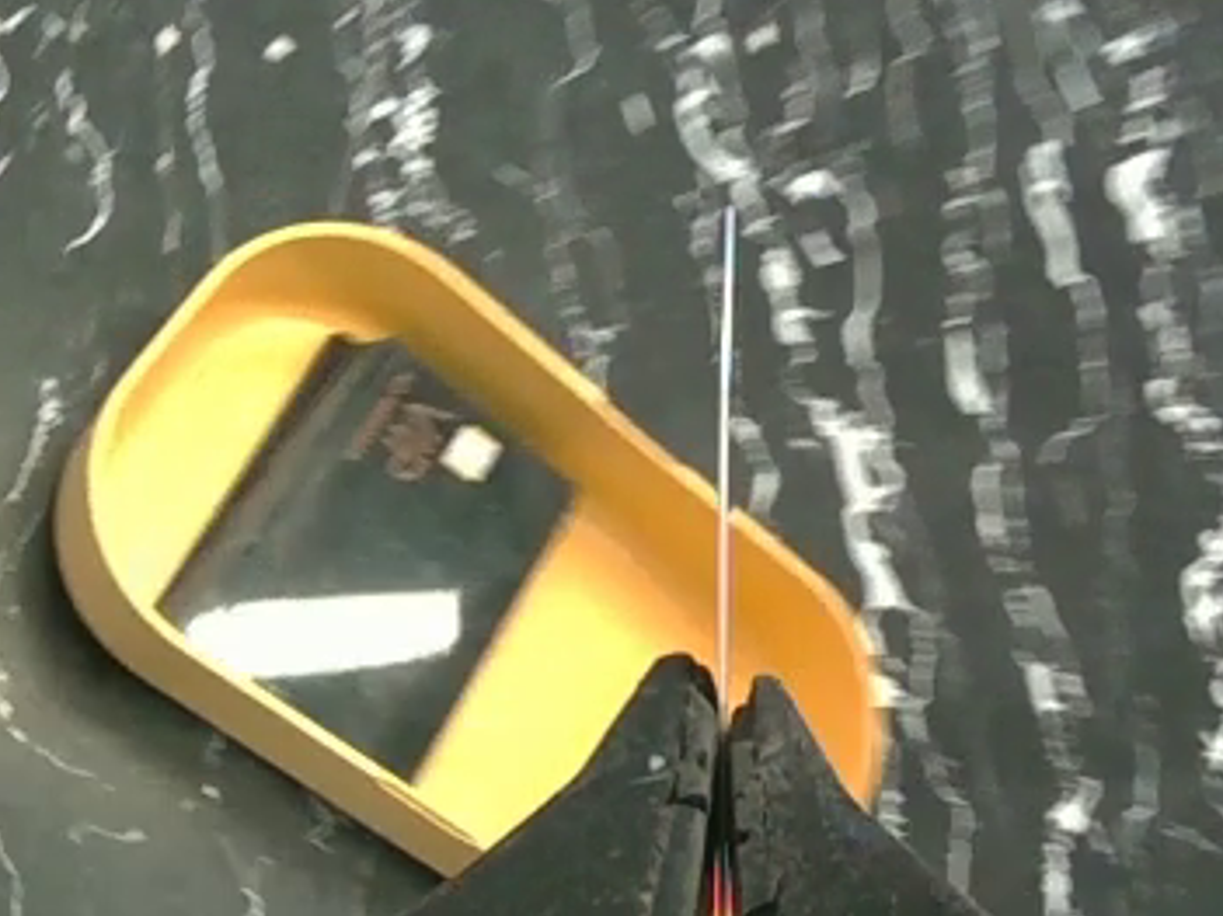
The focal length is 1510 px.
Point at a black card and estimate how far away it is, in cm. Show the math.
Pixel: (374, 541)
Edges: (251, 469), (497, 622)
Span in pixels = sqrt((497 - 251)**2 + (622 - 469)**2) = 290 px
Real span ~ 6.2 cm
Depth = focal length * real span / span in pixels = 1510 * 6.2 / 290 = 32.3 cm
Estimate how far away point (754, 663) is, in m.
0.389
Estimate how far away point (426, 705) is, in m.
0.321
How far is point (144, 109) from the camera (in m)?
0.339
